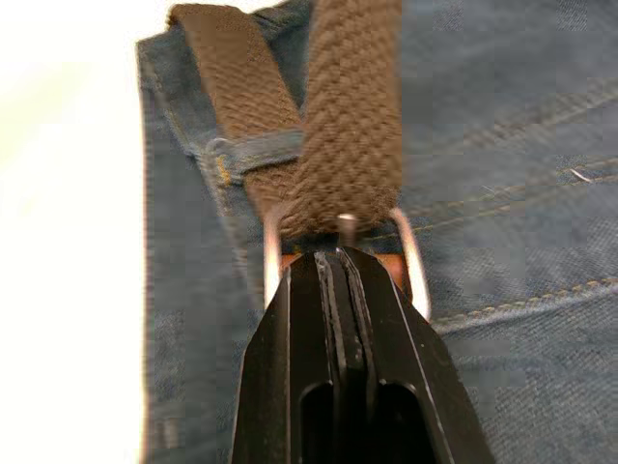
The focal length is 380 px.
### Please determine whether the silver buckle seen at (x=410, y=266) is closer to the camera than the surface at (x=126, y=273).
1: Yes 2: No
1

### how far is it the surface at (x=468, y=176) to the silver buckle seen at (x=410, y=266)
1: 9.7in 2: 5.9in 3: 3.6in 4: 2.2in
4

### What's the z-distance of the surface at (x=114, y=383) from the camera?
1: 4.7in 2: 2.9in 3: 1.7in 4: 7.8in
1

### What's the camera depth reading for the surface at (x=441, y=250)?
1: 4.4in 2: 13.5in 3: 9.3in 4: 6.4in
1

